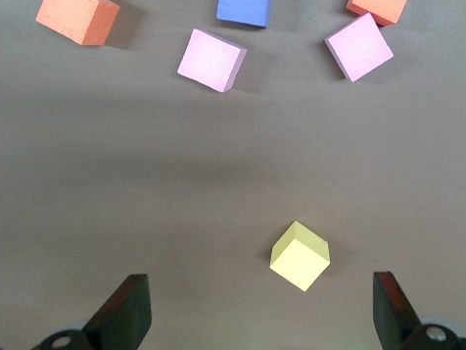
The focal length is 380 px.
Prompt: Camera distance of the orange block at [79, 14], in m? Just the number.
Response: 0.464

Prompt: Compared to 0.12 m, is the pink block at [359, 50] wider? Write 1 for yes and 0 for no.
Response: 0

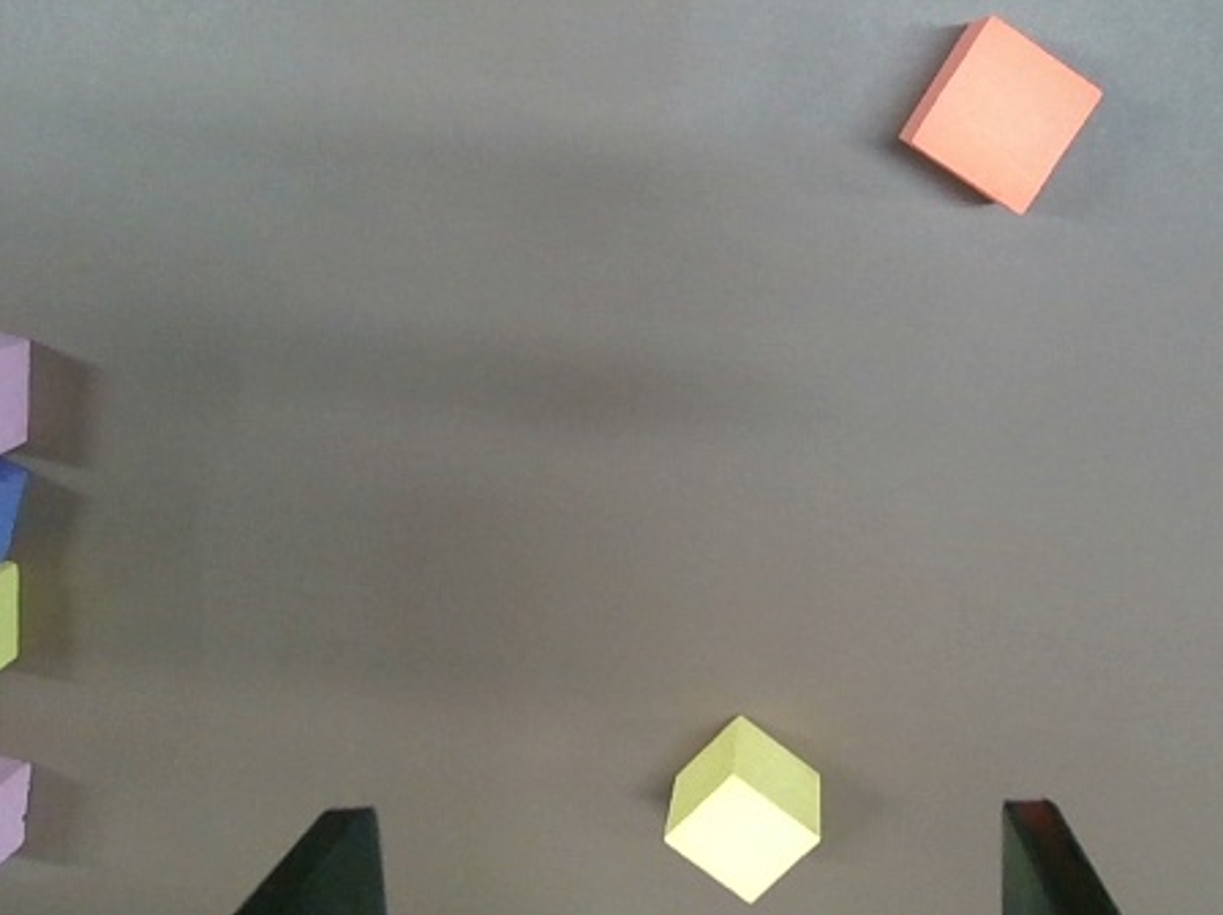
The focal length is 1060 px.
Prompt: Camera distance of the yellow cube at [742, 821], in m? Just the number.
Response: 0.567

Prompt: Compared to 0.041 m, is the orange block wider? Write 1 for yes and 0 for no.
Response: 1

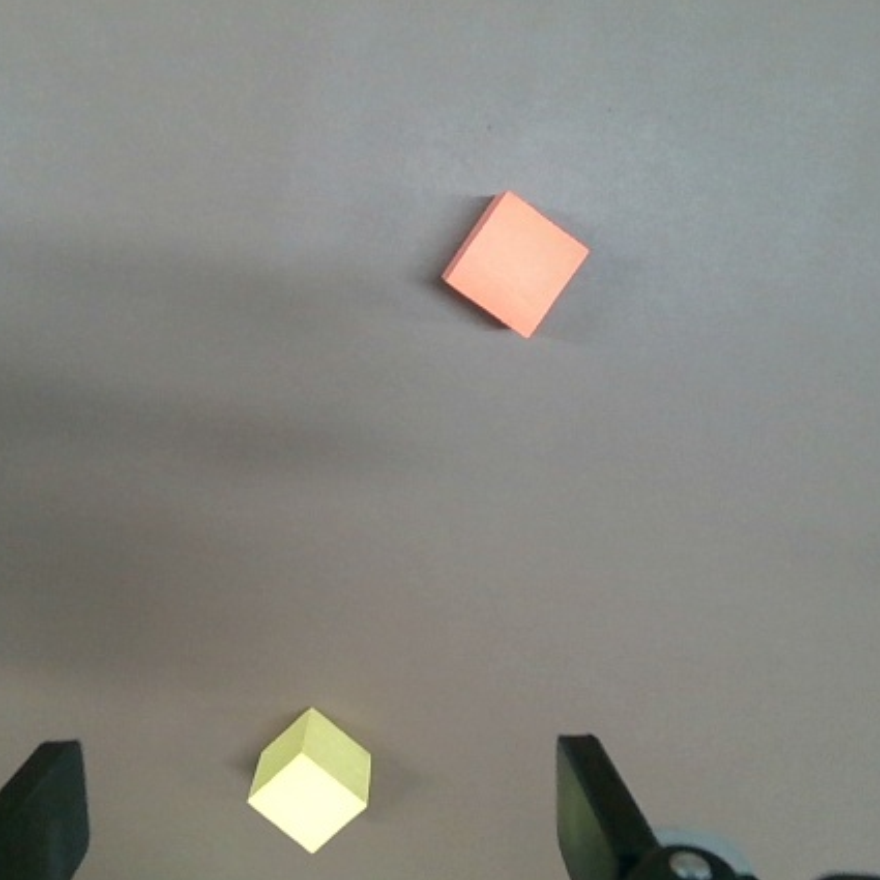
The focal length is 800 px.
Prompt: Camera distance of the orange block, in m? Just the number.
Response: 0.462

